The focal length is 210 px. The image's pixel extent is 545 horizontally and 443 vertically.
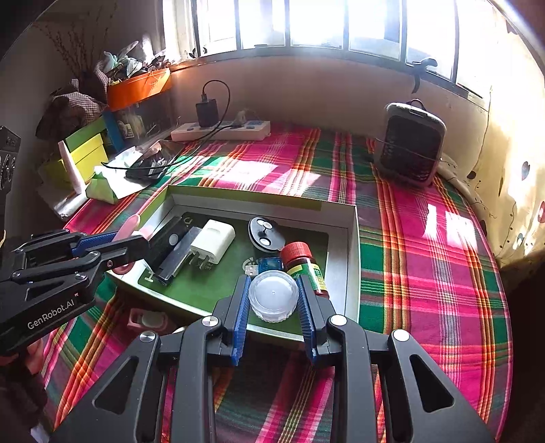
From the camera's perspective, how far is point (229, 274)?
0.20 meters

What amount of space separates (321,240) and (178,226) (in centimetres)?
16.0

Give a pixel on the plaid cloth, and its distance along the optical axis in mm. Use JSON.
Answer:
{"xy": [426, 273], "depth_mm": 188}

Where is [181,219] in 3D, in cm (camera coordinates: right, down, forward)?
(-10.1, -1.0, 22.3)

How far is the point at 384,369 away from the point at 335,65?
0.54 m

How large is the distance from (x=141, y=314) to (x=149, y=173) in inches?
10.67

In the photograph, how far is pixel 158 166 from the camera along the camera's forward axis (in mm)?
337

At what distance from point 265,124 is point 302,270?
39.1 cm

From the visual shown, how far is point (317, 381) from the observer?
128 millimetres

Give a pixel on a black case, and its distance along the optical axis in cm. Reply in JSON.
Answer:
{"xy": [170, 242], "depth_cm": 21.1}

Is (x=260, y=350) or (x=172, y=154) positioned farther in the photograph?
(x=172, y=154)

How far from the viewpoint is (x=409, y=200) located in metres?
0.28

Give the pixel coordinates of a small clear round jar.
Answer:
(273, 295)

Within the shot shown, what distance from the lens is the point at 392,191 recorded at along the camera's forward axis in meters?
0.29

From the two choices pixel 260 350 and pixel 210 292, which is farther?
pixel 210 292

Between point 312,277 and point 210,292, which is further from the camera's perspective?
point 210,292

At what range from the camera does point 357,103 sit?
40.7cm

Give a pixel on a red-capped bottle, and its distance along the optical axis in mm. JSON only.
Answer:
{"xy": [303, 262], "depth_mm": 169}

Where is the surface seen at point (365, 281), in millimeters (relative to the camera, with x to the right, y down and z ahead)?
(94, 53, 189)

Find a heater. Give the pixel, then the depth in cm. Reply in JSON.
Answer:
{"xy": [409, 143], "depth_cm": 26.3}

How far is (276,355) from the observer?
0.477 feet

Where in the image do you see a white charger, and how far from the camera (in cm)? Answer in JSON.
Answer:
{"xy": [213, 242], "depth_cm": 20.3}

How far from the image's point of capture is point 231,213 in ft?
0.86
